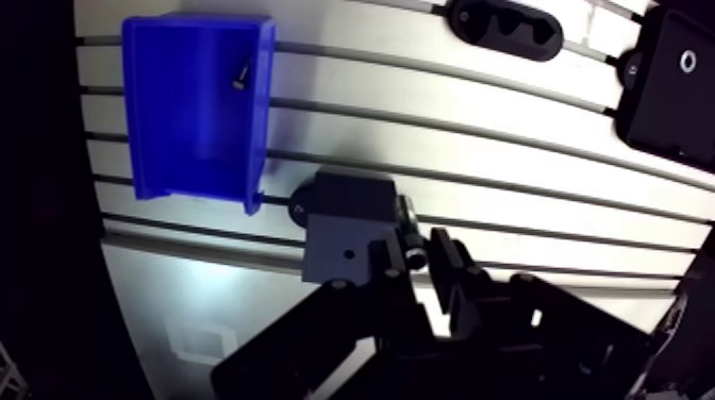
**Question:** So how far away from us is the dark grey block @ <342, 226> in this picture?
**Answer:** about 0.324 meters

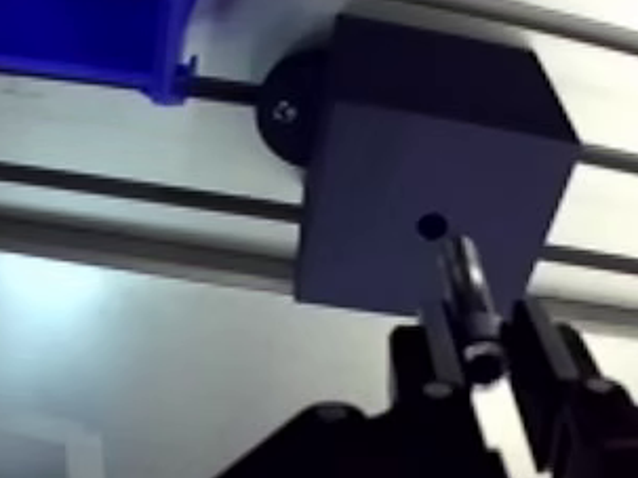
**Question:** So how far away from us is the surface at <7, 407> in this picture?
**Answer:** about 0.385 meters

